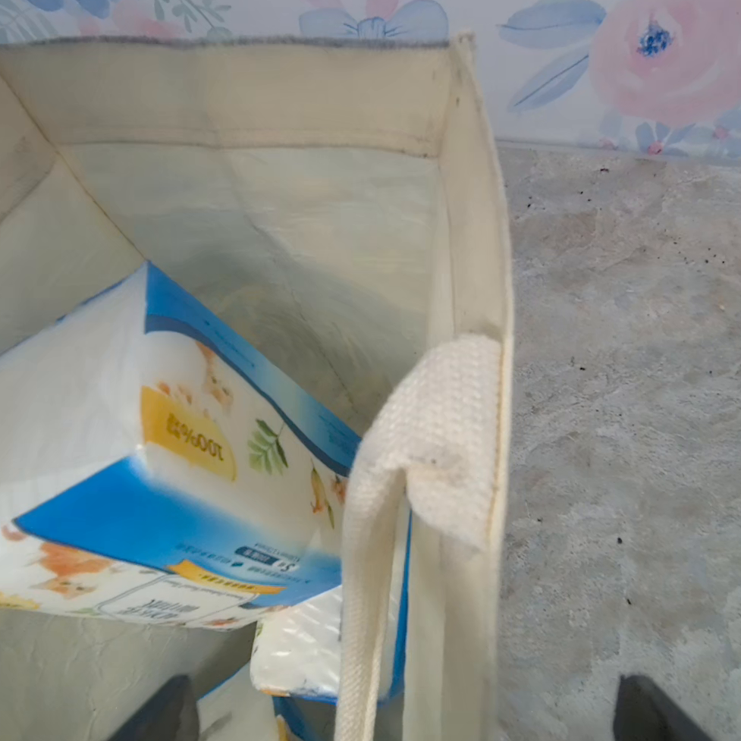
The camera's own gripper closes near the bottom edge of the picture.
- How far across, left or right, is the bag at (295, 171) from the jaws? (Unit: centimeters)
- left: 4.2 cm
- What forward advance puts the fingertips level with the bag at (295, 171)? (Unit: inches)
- around 4.7 in
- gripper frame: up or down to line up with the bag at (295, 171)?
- up
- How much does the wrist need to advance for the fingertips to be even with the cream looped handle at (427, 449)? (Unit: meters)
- around 0.024 m
